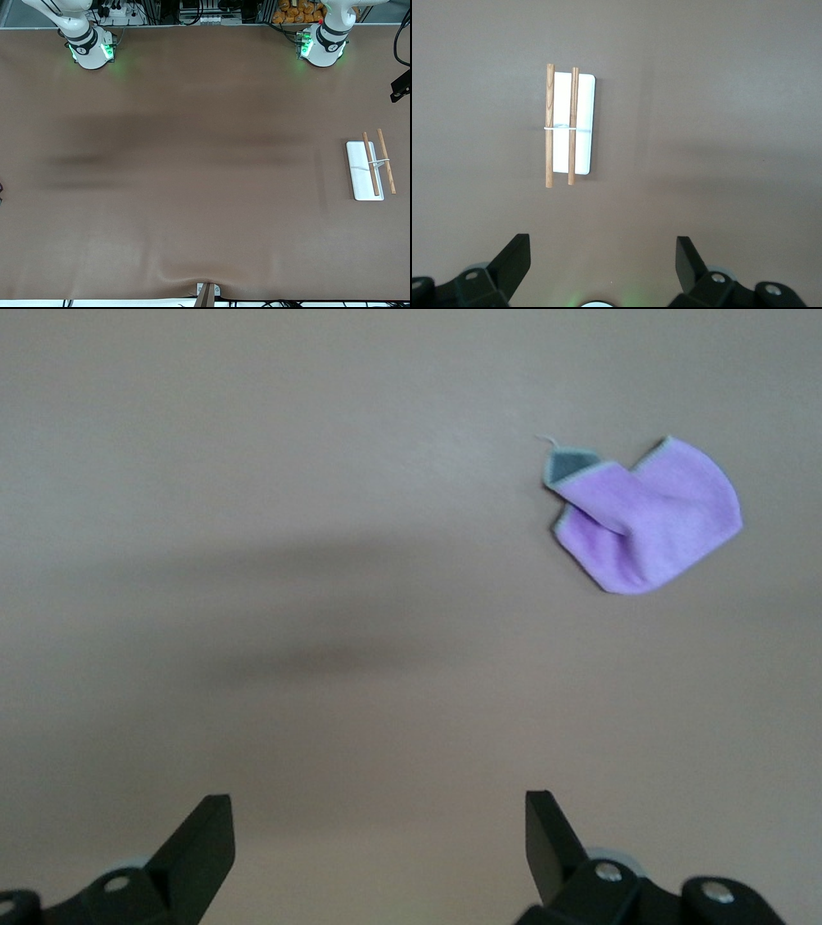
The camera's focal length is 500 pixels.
Please tell me the depth of the towel near (648, 516) as seen from the camera. Roughly is fine.
Somewhere near 0.45m.
Can you tell how far the spot at pixel (126, 665) is from the camera? Roughly is fine.
Approximately 0.50m.
Give me the direct distance from the spot at pixel (126, 665) to the towel near (648, 516). Roughly is fine.
Just about 0.53m.
